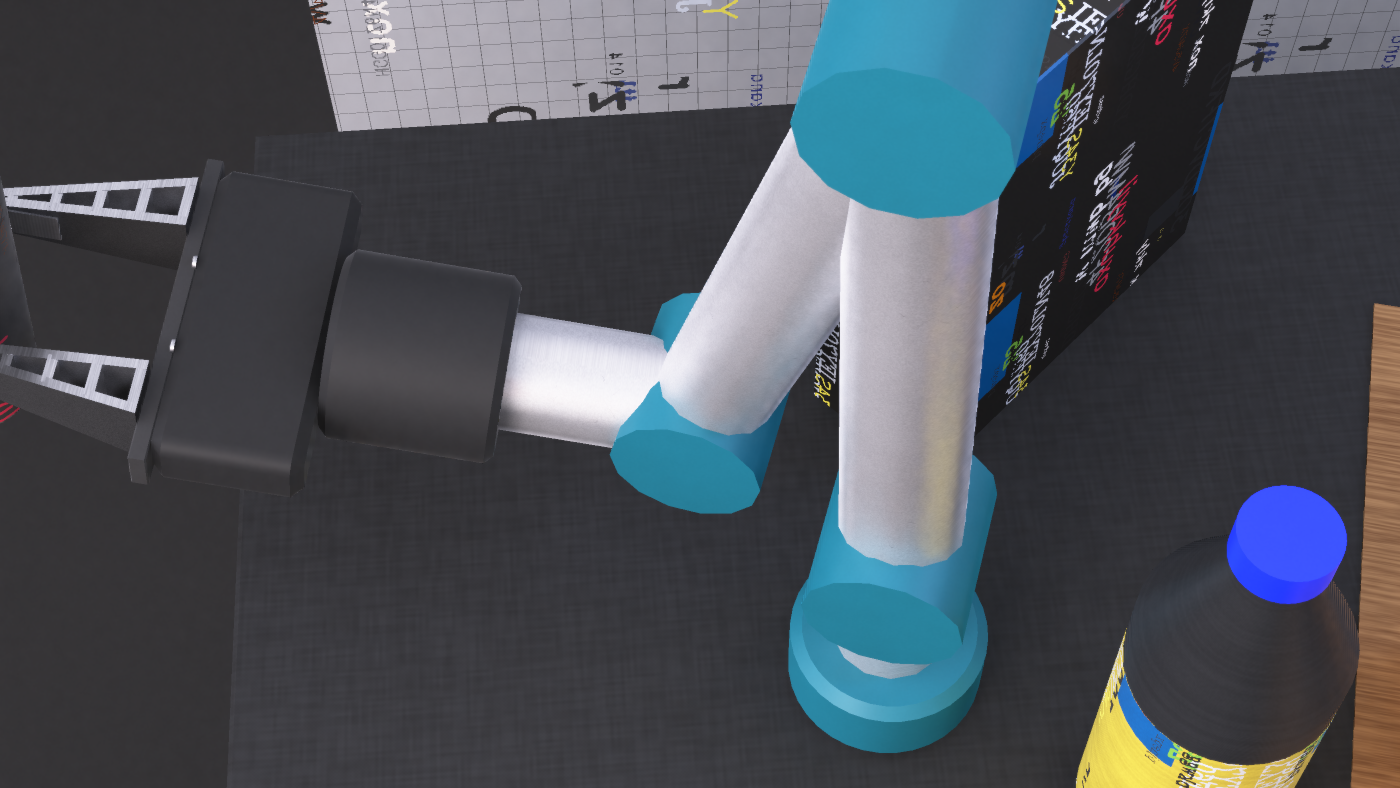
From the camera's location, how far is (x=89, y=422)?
0.74 m

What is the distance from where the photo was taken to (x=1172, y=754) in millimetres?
674

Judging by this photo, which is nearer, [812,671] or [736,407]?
[736,407]

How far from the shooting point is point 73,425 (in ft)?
2.46

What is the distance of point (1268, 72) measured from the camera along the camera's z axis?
4.387 feet

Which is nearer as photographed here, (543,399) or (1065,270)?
(543,399)

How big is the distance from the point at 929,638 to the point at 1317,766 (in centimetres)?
17.0

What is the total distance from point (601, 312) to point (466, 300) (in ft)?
0.52

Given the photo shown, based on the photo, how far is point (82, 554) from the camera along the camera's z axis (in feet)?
5.92

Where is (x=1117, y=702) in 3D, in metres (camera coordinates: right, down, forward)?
(0.129, 0.096, 0.695)

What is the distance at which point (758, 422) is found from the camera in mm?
743

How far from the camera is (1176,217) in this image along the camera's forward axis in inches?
35.23

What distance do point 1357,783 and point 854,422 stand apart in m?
0.27

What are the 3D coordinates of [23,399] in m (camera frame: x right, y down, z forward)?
(-0.225, 0.002, 0.746)

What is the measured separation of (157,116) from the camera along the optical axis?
204.5 centimetres

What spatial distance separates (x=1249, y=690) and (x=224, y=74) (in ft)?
5.24

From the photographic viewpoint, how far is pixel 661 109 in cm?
132.6

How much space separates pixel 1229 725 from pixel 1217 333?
27.9 centimetres

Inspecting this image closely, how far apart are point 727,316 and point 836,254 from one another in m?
0.08

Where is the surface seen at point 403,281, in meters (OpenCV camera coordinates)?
(-0.099, -0.038, 0.750)
